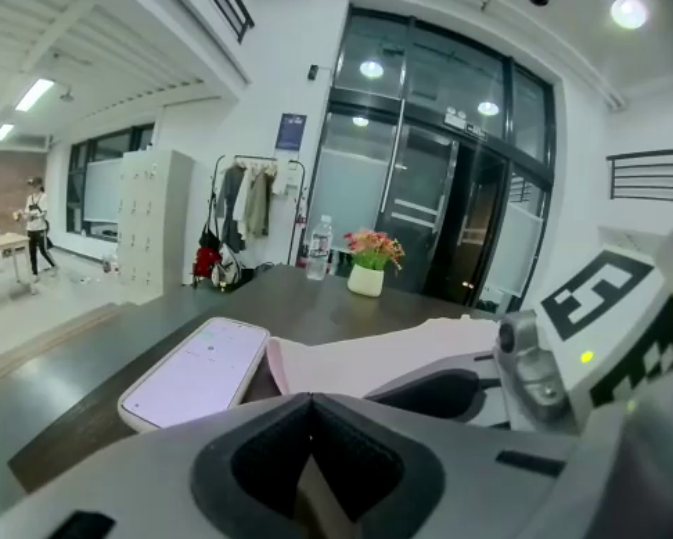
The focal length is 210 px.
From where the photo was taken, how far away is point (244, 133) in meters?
2.18

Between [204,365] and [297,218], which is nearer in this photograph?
[204,365]

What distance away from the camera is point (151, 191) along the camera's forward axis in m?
1.88

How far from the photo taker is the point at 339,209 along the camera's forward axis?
2698 millimetres

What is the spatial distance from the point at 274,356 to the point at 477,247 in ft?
11.19

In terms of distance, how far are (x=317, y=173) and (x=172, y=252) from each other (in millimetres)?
2156

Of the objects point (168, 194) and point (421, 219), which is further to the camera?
point (421, 219)

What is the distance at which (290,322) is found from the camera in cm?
34.0

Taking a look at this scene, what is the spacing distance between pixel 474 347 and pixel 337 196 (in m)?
2.54

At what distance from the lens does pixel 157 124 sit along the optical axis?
2094 mm

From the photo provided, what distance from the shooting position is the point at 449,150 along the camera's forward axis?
2.47 m

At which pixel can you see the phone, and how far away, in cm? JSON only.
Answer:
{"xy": [200, 367], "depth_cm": 15.1}

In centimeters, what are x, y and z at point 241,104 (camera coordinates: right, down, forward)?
(-109.2, -208.6, 210.0)

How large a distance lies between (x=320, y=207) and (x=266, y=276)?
2.29 meters

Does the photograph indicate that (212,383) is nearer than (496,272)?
Yes

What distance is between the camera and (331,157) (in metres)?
2.57

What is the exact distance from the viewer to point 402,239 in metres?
2.71

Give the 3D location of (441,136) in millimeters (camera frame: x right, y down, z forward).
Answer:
(1388, -1732, 2436)
